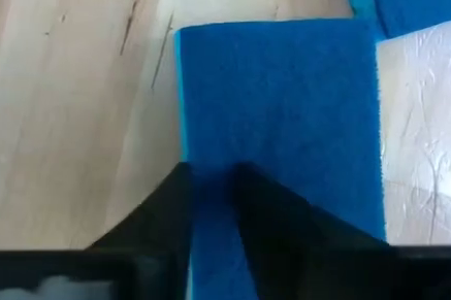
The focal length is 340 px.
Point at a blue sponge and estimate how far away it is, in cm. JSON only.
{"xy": [279, 93], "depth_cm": 9.6}
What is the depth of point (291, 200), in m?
0.08
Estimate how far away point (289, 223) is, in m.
0.07
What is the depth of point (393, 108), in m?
0.11
